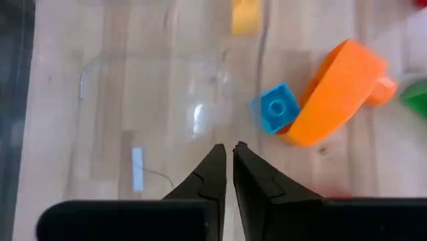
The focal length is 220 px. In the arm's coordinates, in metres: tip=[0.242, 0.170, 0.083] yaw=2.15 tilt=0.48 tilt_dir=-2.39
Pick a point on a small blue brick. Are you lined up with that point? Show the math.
Small blue brick: pixel (275, 108)
Spot straight below the gripper: (232, 150)
Gap right in the image ≈ 0.035 m
Gap up in the image ≈ 0.036 m
Image right, in the arm's axes = (cos(yaw), sin(yaw)) = (cos(2.15), sin(2.15)) = (-0.547, 0.837)
Image up, in the arm's axes = (-sin(yaw), cos(yaw)) = (-0.837, -0.547)
Move = gap right × image right + gap up × image up = 0.035 × (-0.547, 0.837) + 0.036 × (-0.837, -0.547) = (-0.049, 0.010) m
Goal = tip + move = (0.242, 0.170) + (-0.049, 0.010) = (0.193, 0.180) m
Length of the move = √((-0.049)² + 0.010²) = 0.050 m
Lined up (within 0.02 m)? 0.050 ≥ 0.02, so no
